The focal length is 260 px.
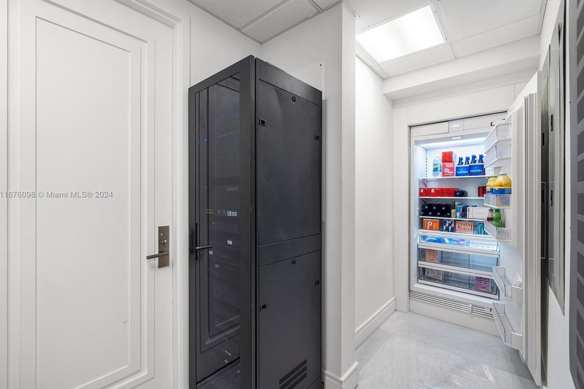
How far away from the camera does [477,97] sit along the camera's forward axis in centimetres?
270

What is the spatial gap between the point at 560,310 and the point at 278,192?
57.1 inches

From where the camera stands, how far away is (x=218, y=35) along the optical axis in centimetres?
197

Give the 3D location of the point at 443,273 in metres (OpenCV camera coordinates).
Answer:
(1.86, 0.97, 3.21)

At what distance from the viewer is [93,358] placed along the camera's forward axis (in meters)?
1.43

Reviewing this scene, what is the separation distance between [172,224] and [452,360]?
2497 millimetres

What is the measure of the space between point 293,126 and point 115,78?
3.50 ft

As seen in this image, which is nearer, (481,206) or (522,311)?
(522,311)

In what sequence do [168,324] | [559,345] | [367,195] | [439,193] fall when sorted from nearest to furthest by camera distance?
1. [559,345]
2. [168,324]
3. [367,195]
4. [439,193]

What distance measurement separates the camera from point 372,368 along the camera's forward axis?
83.4 inches

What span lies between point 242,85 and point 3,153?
45.1 inches

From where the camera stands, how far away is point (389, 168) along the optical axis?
3175 millimetres

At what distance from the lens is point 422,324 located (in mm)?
2839

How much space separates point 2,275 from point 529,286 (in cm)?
289

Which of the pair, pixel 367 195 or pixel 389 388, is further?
pixel 367 195

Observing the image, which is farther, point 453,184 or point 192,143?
point 453,184

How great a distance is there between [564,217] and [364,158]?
65.9 inches

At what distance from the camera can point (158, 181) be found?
1.68 meters

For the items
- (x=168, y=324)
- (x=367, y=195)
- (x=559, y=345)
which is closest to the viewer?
(x=559, y=345)

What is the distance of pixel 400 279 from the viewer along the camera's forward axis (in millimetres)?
3164

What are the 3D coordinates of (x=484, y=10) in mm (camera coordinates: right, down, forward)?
(1406, -1343, 1906)

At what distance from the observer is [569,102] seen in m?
0.85

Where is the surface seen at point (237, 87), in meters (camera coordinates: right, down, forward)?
(-0.31, -0.61, 1.49)
